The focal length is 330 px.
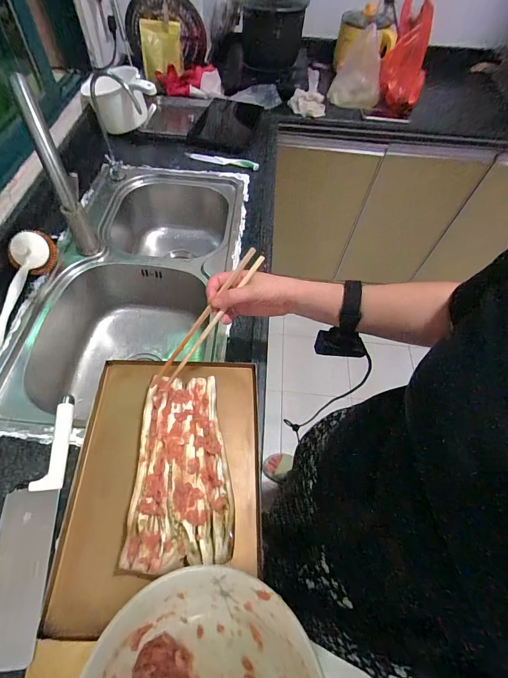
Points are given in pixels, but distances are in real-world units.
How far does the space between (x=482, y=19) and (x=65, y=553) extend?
180.9 cm

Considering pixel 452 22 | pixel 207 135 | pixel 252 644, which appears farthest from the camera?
pixel 452 22

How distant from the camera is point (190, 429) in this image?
1.515 feet

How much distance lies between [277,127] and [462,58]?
29.68 inches

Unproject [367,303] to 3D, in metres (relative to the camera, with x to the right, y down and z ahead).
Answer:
(0.146, -0.046, 0.438)

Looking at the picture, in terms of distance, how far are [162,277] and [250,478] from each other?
46.0 cm

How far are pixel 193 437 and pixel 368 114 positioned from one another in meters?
1.086

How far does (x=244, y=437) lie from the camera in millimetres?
500

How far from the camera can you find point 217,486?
16.58 inches

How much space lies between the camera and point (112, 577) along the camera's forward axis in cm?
37.8

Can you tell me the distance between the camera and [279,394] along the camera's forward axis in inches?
52.25

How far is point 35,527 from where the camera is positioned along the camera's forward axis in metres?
0.402

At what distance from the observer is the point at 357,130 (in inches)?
41.28

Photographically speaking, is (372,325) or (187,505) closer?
(187,505)

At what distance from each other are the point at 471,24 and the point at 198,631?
5.730 feet

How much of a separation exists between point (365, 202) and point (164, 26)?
0.845 meters

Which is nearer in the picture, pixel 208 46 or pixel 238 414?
pixel 238 414

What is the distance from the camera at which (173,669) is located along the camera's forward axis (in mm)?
284

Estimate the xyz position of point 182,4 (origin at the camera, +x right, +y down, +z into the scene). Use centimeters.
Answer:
(-20.6, -94.6, 93.5)

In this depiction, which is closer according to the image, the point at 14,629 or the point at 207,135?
the point at 14,629

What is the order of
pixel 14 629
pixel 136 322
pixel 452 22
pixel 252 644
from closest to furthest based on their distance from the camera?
pixel 252 644
pixel 14 629
pixel 136 322
pixel 452 22

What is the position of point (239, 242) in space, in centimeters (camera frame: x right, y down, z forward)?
(-3.5, -21.3, 72.7)

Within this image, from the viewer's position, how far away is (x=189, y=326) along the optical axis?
2.591 feet
